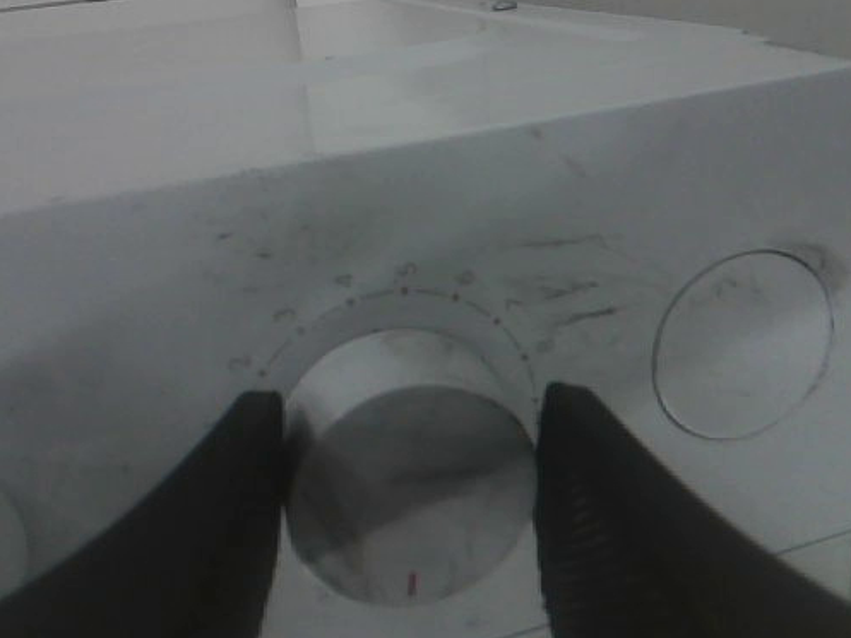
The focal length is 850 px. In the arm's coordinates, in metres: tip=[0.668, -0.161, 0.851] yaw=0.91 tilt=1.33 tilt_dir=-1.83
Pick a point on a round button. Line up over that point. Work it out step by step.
Round button: at (745, 346)
Where the gripper would land: (408, 449)
Error right in the image ≈ -0.012 m (measured parallel to the ground, though from here the point appears right of the landing spot)
Error up in the image ≈ -0.011 m (measured parallel to the ground, though from here the point appears above the landing spot)
Image right, in the arm's axes = (cos(yaw), sin(yaw)) = (cos(0.91), sin(0.91)) = (0.614, 0.790)
Image up, in the arm's axes = (-sin(yaw), cos(yaw)) = (-0.790, 0.614)
Move = error right × image right + error up × image up = -0.012 × (0.614, 0.790) + (-0.011) × (-0.790, 0.614) = (0.001, -0.016) m
New position = tip + move = (0.668, -0.161) + (0.001, -0.016) = (0.669, -0.177) m
Distance to move = √(0.001² + (-0.016)²) = 0.016 m
Lined up before the move (within 0.02 m)? 0.016 < 0.02, so yes
